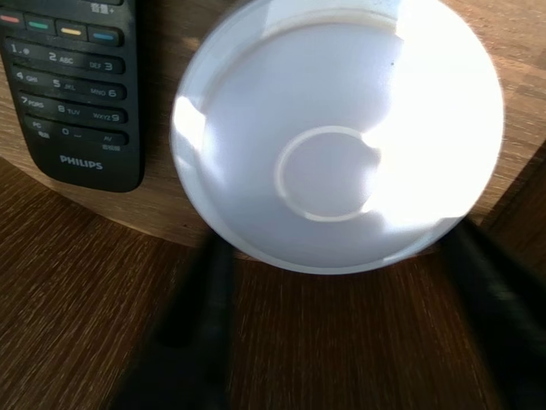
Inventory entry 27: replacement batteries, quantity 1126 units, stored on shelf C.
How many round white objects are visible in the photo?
One

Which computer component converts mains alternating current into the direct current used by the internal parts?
The power supply unit

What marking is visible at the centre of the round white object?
A ring

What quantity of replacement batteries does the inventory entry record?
1126 units

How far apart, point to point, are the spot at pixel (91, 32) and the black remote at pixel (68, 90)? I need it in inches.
0.9 in.

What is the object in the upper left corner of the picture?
A remote control

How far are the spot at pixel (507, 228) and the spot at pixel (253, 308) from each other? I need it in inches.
4.5 in.

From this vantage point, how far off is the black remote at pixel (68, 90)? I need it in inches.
5.0 in.

